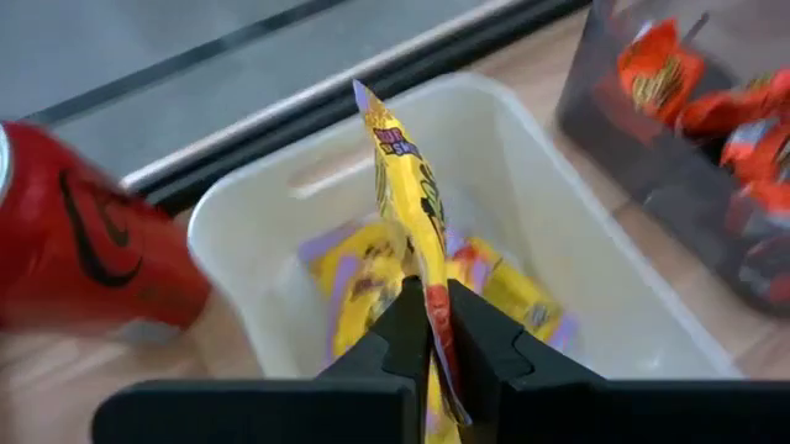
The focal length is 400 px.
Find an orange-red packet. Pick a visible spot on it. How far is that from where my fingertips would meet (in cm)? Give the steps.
Where the fingertips would meet: at (435, 295), depth ≈ 11.0 cm
Orange-red packet: at (659, 69), depth ≈ 24.3 cm
Ahead = object depth − fingertip depth = 24.3 − 11.0 = 13.3 cm
Right of the fingertips ≈ 15.1 cm
Down from the fingertips ≈ -11.5 cm
Straight-line distance = √(ahead² + right² + down²) = √(13.3² + 15.1² + (-11.5)²) = 23.2 cm
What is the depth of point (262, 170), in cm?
15.5
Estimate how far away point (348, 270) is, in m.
0.197
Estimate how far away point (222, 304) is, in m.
0.213
